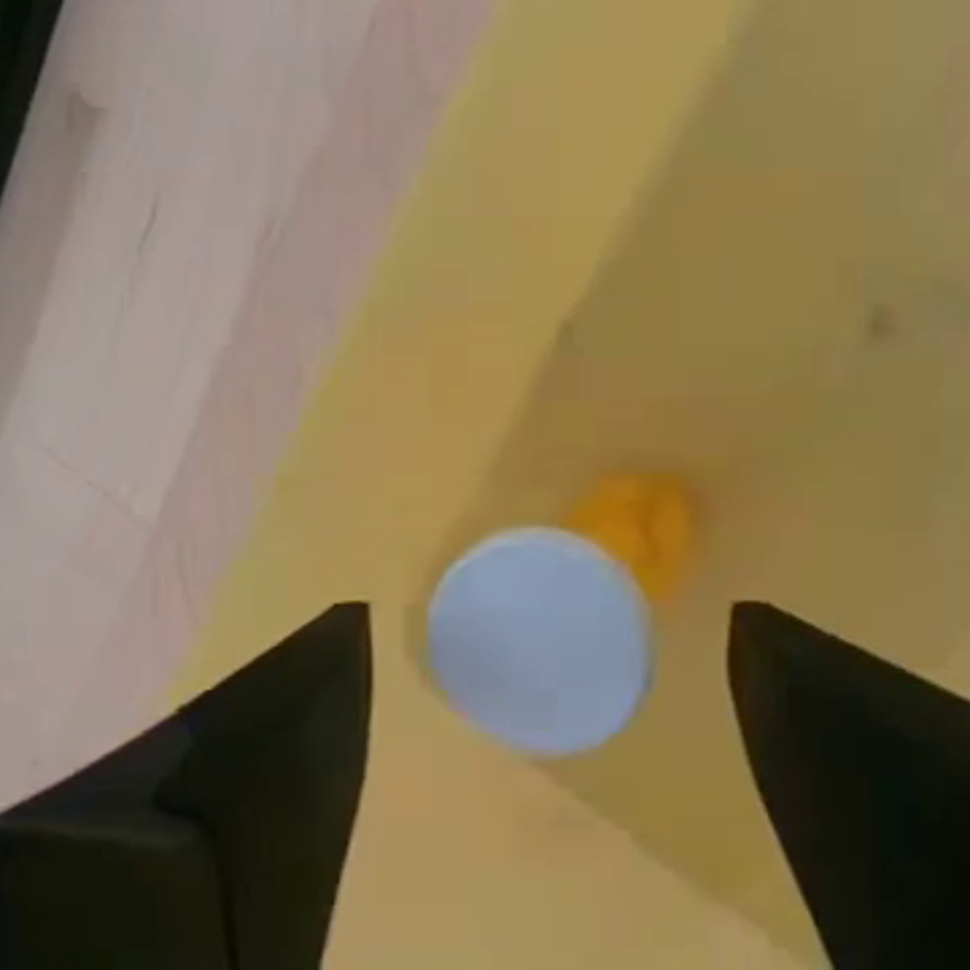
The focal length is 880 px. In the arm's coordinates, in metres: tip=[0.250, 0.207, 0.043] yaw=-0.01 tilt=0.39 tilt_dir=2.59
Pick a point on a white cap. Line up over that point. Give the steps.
White cap: pixel (537, 610)
Where the gripper would land: (556, 645)
Offset right in the image ≈ 0.001 m
Offset up in the image ≈ 0.008 m
Image right, in the arm's axes = (cos(yaw), sin(yaw)) = (cos(-0.01), sin(-0.01)) = (1.000, -0.010)
Image up, in the arm's axes = (-sin(yaw), cos(yaw)) = (0.010, 1.000)
Move = offset right × image right + offset up × image up = 0.001 × (1.000, -0.010) + 0.008 × (0.010, 1.000) = (0.001, 0.008) m
Goal = tip + move = (0.250, 0.207) + (0.001, 0.008) = (0.251, 0.215) m
Distance to move = √(0.001² + 0.008²) = 0.008 m
Lined up already (within 0.02 m)? 0.008 < 0.02, so yes
